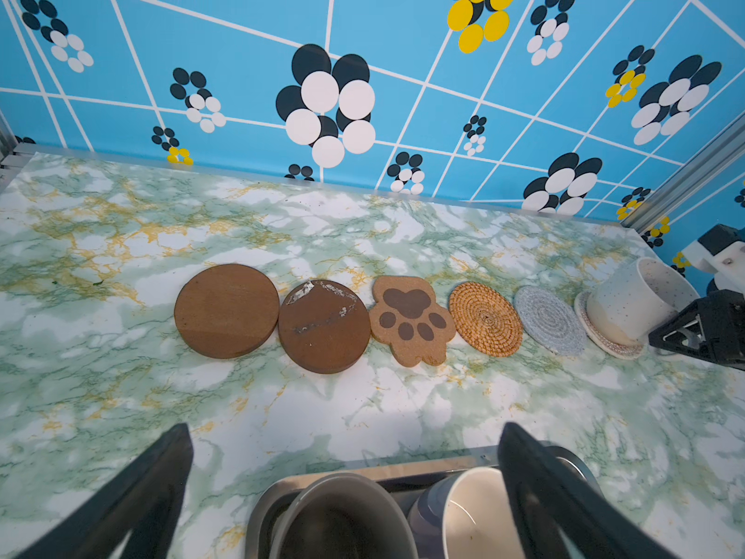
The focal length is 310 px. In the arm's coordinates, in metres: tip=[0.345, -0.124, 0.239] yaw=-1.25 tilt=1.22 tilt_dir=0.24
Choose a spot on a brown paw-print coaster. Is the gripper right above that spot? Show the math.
Brown paw-print coaster: pixel (412, 324)
Spot straight below the gripper: (293, 499)
Error right in the picture ~ 0.146 m
Error up in the picture ~ 0.184 m
Picture right, in the arm's axes = (cos(yaw), sin(yaw)) = (cos(-1.25), sin(-1.25)) = (0.315, -0.949)
Picture up, in the arm's axes = (-sin(yaw), cos(yaw)) = (0.949, 0.315)
Move = error right * picture right + error up * picture up = 0.146 * (0.315, -0.949) + 0.184 * (0.949, 0.315) = (0.221, -0.081) m
Goal = tip + move = (0.345, -0.124) + (0.221, -0.081) = (0.566, -0.205) m
Length of the move = sqrt(0.221**2 + (-0.081)**2) = 0.235 m
Lined up (within 0.02 m)? 0.235 >= 0.02, so no
